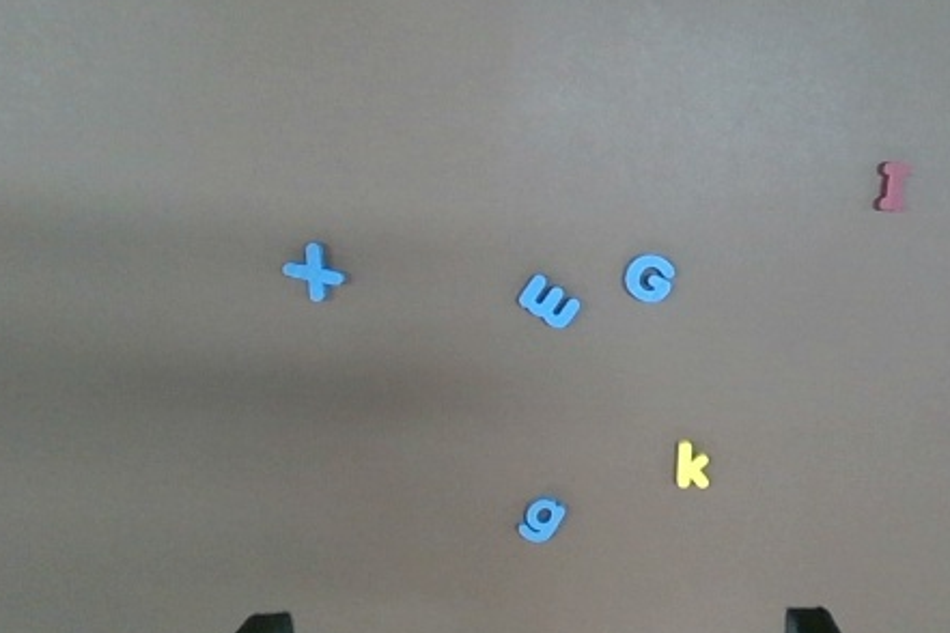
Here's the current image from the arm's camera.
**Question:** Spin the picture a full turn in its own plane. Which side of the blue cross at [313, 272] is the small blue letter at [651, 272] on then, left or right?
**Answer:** right

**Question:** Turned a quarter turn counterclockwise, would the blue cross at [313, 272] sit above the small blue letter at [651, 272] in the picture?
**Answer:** no

